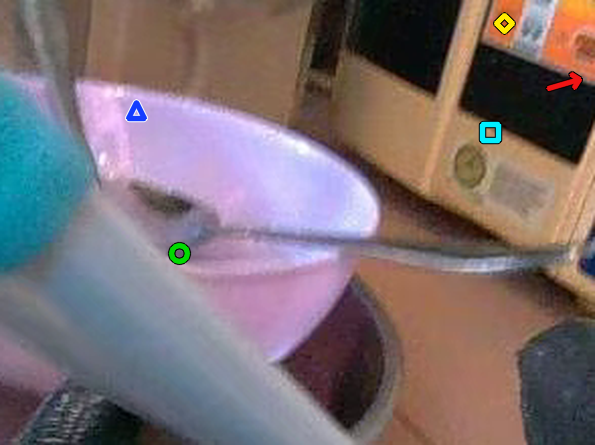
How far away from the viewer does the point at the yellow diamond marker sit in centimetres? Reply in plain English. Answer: About 34.6 centimetres from the camera.
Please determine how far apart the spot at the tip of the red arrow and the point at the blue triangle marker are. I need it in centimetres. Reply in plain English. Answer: It comes to 16.7 centimetres.
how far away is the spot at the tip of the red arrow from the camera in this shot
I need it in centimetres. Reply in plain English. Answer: 31.6 centimetres or so.
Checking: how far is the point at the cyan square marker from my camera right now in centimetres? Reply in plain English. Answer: Roughly 35.2 centimetres from the viewpoint.
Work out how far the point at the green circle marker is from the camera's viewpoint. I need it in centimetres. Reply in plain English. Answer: It's roughly 25.1 centimetres from the lens.
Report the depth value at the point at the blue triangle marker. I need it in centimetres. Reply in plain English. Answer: Around 28.8 centimetres.
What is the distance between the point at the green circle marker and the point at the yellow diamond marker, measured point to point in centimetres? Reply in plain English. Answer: About 18.1 centimetres apart.
